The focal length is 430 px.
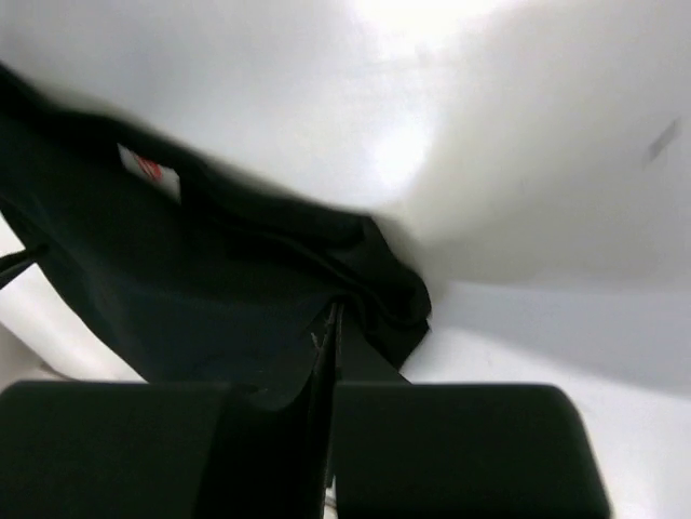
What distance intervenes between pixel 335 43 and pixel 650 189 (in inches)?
3.08

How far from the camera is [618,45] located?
77 mm

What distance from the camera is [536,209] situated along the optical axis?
105 millimetres

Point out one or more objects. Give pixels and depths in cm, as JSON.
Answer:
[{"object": "black shirt", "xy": [163, 281], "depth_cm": 15.8}]

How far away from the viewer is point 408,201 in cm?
12.2

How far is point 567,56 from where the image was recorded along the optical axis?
0.08 m

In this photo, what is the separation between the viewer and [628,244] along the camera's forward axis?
0.328 ft

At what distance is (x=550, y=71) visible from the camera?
8.4cm

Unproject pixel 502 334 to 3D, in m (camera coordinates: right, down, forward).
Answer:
(0.049, 0.026, 0.140)

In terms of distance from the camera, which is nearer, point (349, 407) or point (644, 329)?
point (349, 407)

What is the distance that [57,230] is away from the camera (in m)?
0.17

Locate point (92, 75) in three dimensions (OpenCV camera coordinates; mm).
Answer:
(-94, -65, 150)

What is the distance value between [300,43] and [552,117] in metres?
0.06

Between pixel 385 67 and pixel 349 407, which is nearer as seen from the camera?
pixel 349 407

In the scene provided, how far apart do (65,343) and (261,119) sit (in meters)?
0.50

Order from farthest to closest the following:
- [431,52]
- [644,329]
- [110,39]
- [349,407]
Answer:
[110,39], [644,329], [431,52], [349,407]

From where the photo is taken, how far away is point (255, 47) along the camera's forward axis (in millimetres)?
112
